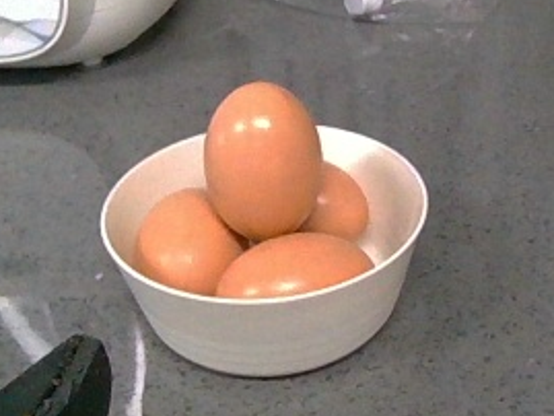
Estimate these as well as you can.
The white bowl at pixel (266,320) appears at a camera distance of 26.0 centimeters.
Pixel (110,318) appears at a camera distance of 32.5 centimeters.
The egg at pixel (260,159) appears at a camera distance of 27.9 centimeters.
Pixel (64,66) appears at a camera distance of 54.0 centimeters.
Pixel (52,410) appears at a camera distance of 8.9 centimeters.
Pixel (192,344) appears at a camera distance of 28.1 centimeters.
